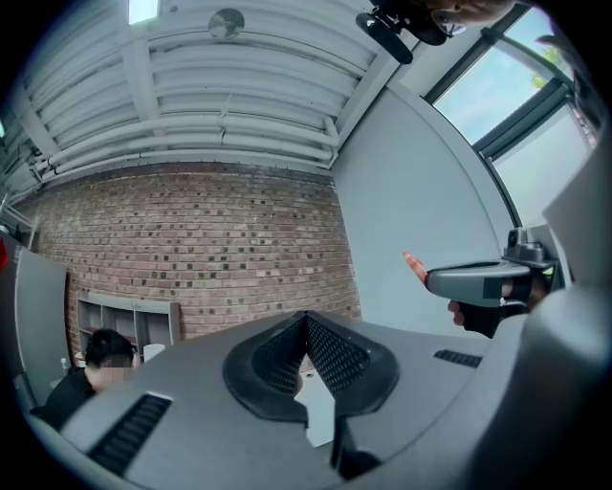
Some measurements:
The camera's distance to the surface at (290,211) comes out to one hundred twenty-two centimetres.
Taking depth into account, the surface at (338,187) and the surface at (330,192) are twelve centimetres apart.
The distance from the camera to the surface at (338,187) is one hundred fifty centimetres.
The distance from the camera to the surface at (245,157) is one hundred twenty-one centimetres.
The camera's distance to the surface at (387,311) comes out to ninety-four centimetres.
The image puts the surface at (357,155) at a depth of one hundred twenty-three centimetres.
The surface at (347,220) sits one hundred thirty-seven centimetres from the camera.
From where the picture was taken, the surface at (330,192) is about one hundred forty-eight centimetres away.
